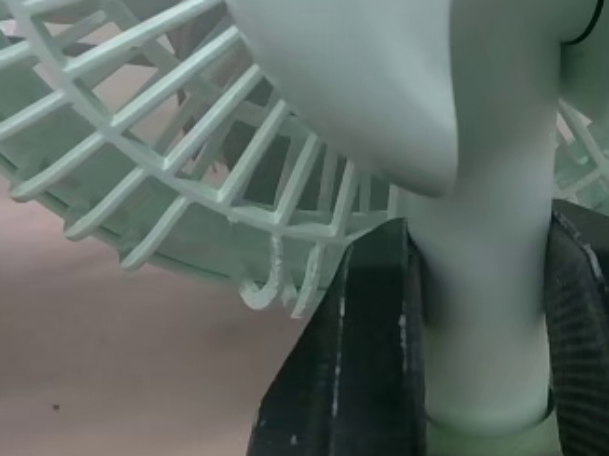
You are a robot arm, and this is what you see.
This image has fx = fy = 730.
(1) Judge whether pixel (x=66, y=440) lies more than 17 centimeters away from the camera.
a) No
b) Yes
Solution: b)
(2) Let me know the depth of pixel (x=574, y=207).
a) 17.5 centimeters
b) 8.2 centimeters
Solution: b)
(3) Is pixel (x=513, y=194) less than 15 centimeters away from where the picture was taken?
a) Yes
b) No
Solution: a)
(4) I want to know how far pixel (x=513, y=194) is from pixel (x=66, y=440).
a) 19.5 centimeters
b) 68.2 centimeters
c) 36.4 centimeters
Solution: a)
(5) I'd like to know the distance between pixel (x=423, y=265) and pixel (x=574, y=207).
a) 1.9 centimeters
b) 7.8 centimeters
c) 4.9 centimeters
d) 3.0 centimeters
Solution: a)
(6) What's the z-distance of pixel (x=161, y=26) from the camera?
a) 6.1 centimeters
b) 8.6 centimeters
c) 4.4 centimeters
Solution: b)
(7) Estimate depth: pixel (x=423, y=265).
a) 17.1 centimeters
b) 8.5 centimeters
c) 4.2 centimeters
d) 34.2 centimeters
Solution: b)
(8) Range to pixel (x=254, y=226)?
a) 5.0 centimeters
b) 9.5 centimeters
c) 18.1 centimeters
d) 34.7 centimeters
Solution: b)
